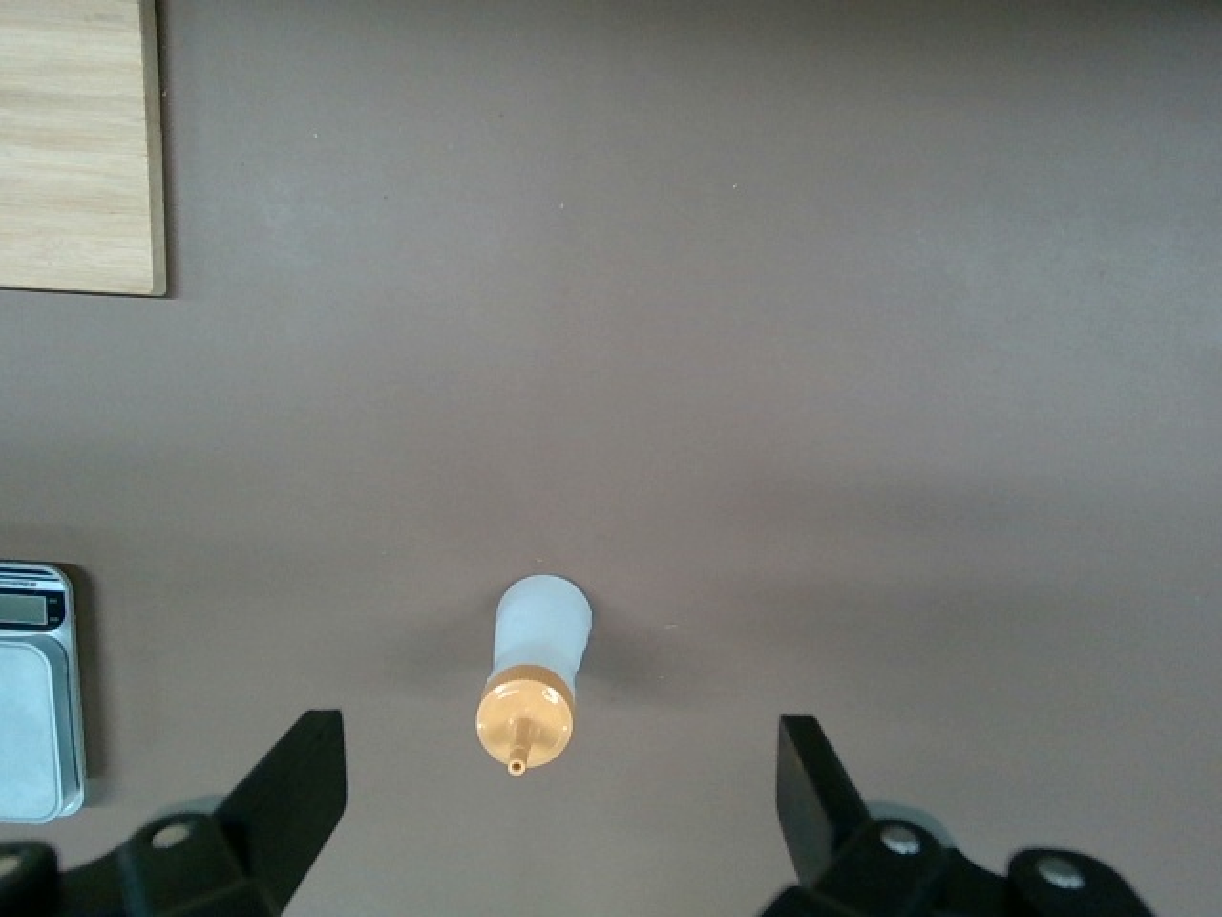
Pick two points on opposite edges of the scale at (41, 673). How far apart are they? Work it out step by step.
Physical size ≈ 20.0 cm
Opposite edges: (42, 564), (42, 822)
Apparent size = 822 - 564 = 258 px
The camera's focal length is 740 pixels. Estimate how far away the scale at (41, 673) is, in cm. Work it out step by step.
Depth = focal length × physical size / apparent size = 740 × 20.0 / 258 = 57.4 cm
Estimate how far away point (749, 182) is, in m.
0.50
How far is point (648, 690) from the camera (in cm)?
56.6
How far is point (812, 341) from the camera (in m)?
0.52
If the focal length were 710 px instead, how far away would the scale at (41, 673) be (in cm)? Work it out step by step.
Depth = focal length × physical size / apparent size = 710 × 20.0 / 258 = 55.0 cm
